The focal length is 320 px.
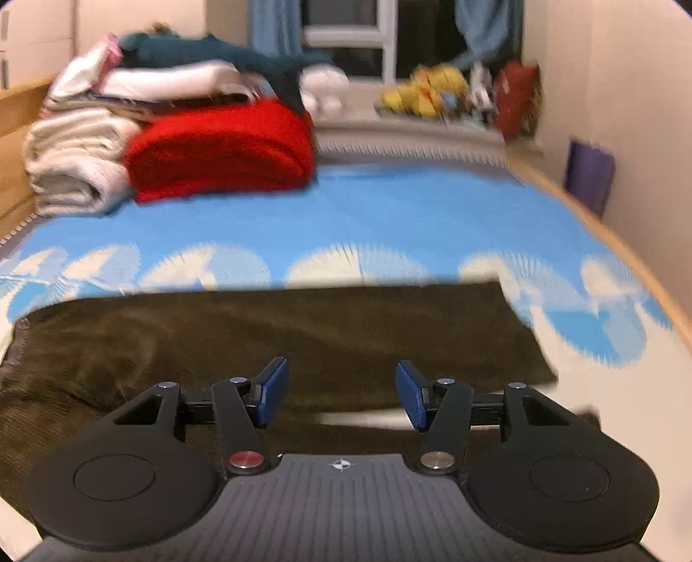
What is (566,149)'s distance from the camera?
1092 millimetres

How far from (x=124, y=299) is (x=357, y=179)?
76.7 cm

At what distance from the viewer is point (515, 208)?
85.6 centimetres

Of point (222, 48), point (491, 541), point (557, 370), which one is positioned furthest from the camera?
point (222, 48)

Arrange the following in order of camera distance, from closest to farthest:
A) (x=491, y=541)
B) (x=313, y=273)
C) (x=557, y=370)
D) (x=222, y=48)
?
(x=491, y=541) → (x=557, y=370) → (x=313, y=273) → (x=222, y=48)

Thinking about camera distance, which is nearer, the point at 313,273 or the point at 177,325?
the point at 177,325

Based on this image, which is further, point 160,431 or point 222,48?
point 222,48

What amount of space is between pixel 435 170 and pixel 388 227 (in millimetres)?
503

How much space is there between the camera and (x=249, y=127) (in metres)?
0.778

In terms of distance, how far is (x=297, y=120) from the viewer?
0.931 m

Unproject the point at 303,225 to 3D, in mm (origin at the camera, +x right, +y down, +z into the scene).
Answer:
(-99, -152, 750)

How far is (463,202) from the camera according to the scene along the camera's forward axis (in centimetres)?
87.1

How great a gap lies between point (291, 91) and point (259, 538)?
111.1cm

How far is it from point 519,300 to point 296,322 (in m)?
0.396

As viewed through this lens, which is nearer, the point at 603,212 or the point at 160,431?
the point at 160,431

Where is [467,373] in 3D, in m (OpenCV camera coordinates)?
(0.166, 0.113, 0.408)

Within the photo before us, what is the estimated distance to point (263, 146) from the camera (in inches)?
31.34

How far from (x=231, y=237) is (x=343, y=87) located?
96.6 centimetres

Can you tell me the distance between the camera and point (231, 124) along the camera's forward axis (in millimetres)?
768

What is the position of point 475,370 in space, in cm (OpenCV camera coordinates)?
(17.9, 11.1, 41.1)

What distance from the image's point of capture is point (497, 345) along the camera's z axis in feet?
1.457

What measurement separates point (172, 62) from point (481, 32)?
61.32 inches

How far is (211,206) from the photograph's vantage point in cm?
85.7
